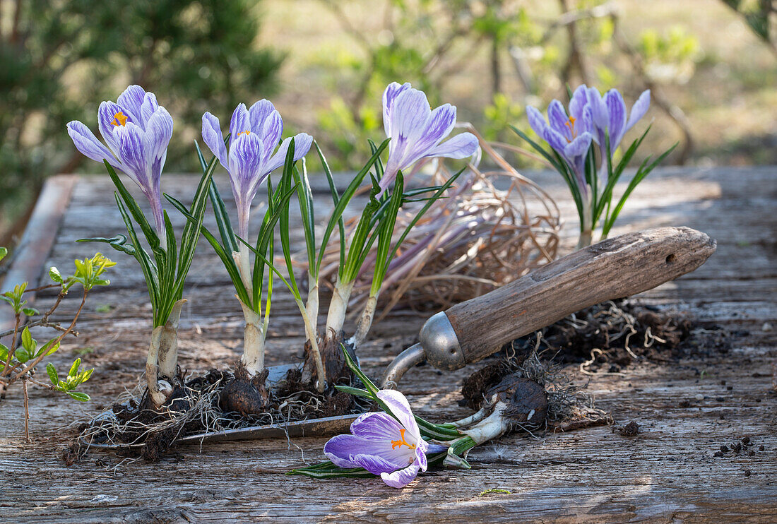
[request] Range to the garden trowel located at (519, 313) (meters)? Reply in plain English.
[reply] The camera is 0.506 meters from the garden trowel located at (519, 313).
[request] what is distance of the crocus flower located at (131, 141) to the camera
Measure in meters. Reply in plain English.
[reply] 0.453 meters or so.
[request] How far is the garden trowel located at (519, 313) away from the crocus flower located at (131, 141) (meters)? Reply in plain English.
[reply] That's roughly 0.191 meters.
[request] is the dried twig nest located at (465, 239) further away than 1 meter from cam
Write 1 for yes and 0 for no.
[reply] 0
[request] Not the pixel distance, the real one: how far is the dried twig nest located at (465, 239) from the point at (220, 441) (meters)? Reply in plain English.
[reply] About 0.207 meters apart.
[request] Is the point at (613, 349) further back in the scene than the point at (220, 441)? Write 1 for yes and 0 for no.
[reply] 1
